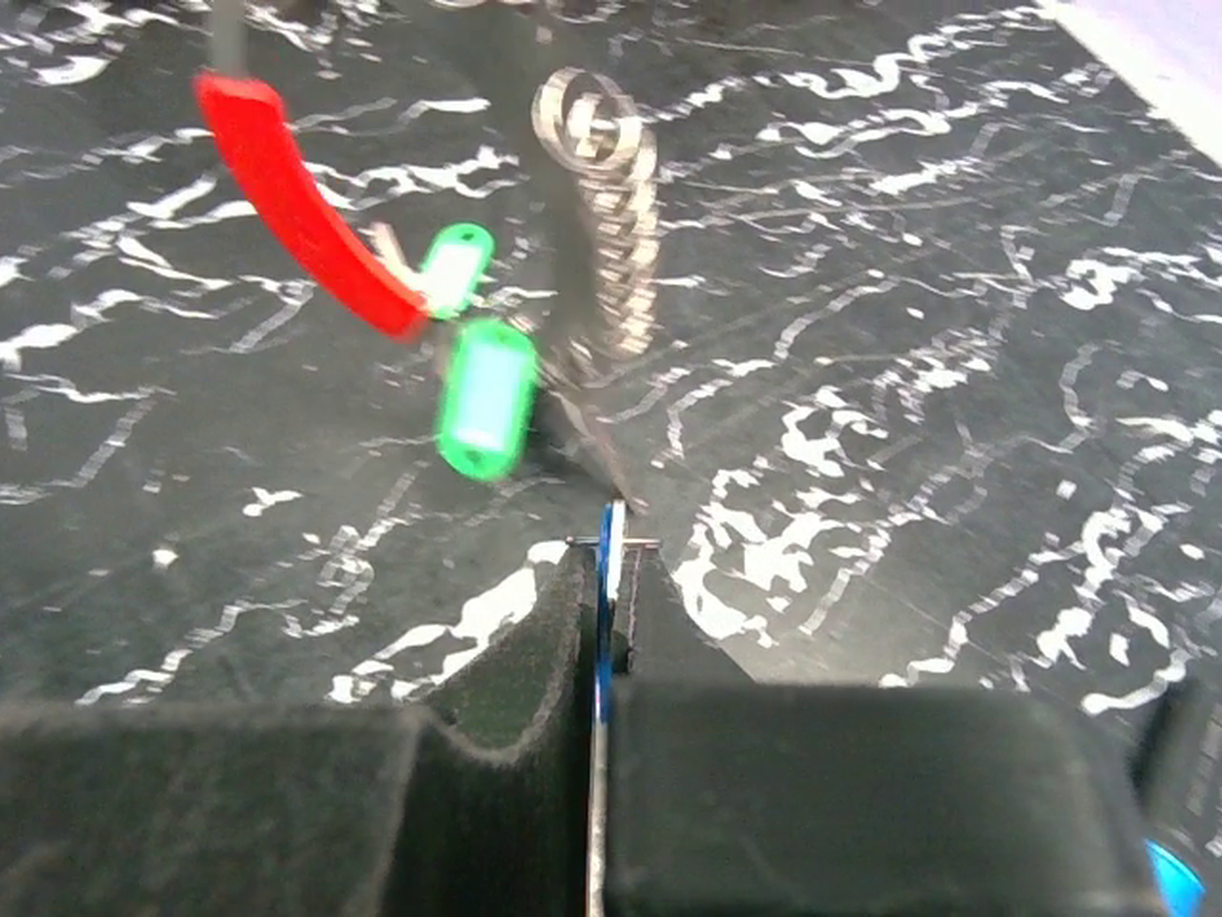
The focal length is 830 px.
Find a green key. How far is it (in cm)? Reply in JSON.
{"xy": [491, 381], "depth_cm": 23.8}
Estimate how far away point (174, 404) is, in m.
0.280
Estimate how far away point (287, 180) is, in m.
0.191
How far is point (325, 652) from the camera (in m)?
0.251
